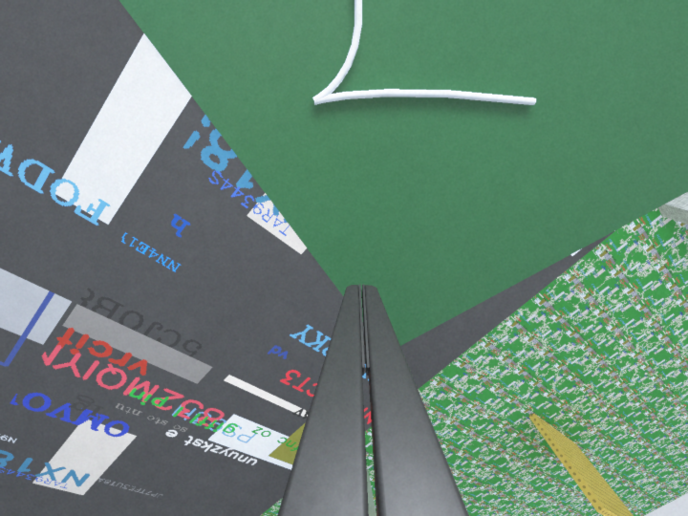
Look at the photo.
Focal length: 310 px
Prompt: How do point (560, 156) and point (135, 98) compare, which is closer to the camera?
Response: point (135, 98)

Prompt: For this image, determine the depth of point (588, 15). I need it in cm.
Response: 15.5

Prompt: For this image, determine the depth of point (332, 131). I need it in cm.
Response: 16.5

Prompt: Tell me if point (537, 299) is beyond 110 centimetres from the camera.
Response: Yes

Prompt: does point (399, 252) exceed 10 centimetres in distance from the camera
Response: Yes

Prompt: camera to point (365, 178) distance pls
I need it in cm.
Response: 17.8

Prompt: Estimate how far point (560, 156) lies from point (332, 131) in the physical scene. I need it in cm.
Response: 13.8

